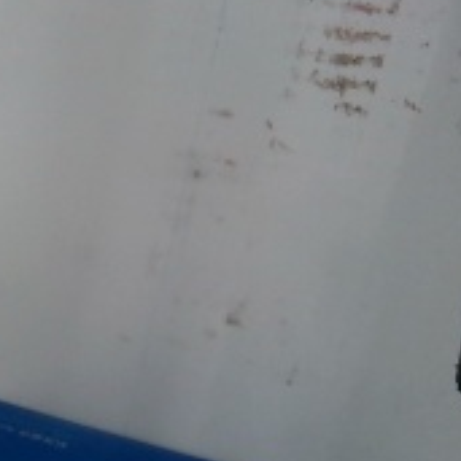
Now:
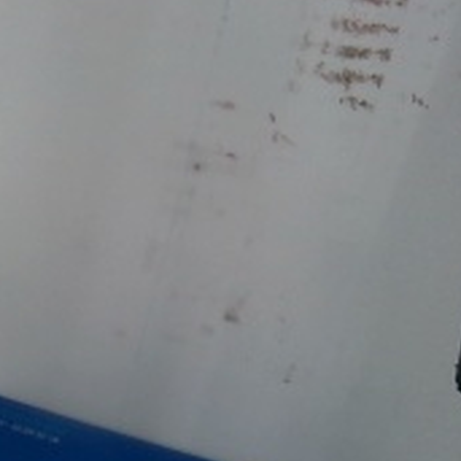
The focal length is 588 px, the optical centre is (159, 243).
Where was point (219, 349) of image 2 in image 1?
[222, 352]
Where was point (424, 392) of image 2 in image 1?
[425, 391]
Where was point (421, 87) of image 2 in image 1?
[414, 92]
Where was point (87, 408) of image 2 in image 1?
[94, 413]
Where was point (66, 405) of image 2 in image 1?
[72, 411]
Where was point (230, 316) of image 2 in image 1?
[232, 320]
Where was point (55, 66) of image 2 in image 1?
[56, 78]
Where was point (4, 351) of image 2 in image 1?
[10, 359]
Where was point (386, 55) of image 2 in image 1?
[379, 61]
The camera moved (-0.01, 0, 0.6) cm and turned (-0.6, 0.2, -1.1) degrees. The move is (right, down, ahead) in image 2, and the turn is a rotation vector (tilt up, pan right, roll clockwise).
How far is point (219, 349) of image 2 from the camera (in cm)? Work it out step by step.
Match in image 1: (222, 352)
Lens distortion: small
Corrected for the turn = (222, 352) rotated by (0.6, -0.2, 1.1) degrees = (218, 347)
Parallax in y = 347 - 349 = -2 px, too small to triangulate
Depth ≈ 29.5 cm
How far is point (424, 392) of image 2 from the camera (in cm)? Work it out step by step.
Match in image 1: (425, 391)
Lens distortion: small
Corrected for the turn = (425, 391) rotated by (0.6, -0.2, 1.1) degrees = (419, 389)
Parallax in x = 419 - 424 = -5 px, too small to triangulate
Depth ≈ 28.1 cm
